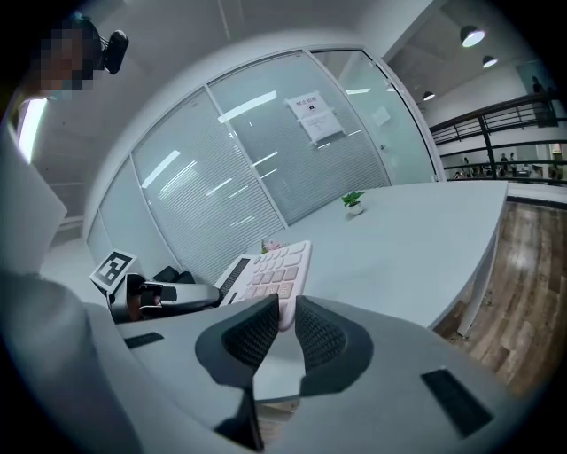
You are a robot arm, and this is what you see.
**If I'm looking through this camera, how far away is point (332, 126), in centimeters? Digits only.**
101.0

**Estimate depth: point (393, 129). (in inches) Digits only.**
44.7

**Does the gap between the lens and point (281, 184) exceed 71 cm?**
Yep.

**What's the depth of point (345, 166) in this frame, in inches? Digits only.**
43.2

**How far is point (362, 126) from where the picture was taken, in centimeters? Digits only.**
103.3

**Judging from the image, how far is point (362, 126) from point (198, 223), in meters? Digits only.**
1.845

